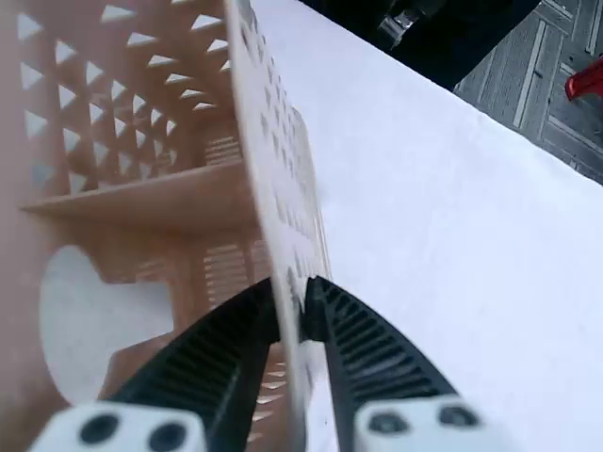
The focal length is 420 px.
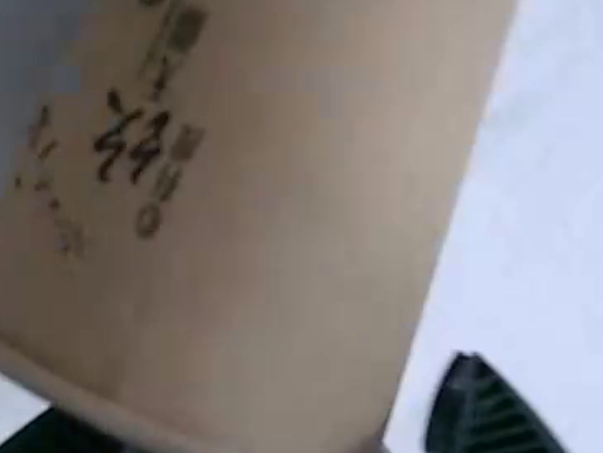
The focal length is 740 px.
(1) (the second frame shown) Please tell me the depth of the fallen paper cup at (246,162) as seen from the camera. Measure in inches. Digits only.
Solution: 3.5
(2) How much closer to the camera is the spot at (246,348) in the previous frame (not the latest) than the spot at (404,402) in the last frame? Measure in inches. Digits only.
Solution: 3.4
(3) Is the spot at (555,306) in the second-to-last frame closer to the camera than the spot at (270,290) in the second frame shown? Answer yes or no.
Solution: No
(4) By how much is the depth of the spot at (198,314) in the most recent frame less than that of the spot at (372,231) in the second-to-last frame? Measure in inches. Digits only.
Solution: 7.4
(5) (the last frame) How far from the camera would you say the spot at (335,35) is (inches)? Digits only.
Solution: 3.7
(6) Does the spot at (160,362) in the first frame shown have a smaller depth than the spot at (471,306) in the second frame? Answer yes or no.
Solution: Yes
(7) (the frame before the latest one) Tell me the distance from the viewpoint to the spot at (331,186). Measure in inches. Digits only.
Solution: 10.7
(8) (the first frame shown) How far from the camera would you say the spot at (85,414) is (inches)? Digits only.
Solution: 2.9
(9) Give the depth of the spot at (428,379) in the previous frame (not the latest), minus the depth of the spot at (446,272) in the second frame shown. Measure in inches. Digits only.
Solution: -3.7
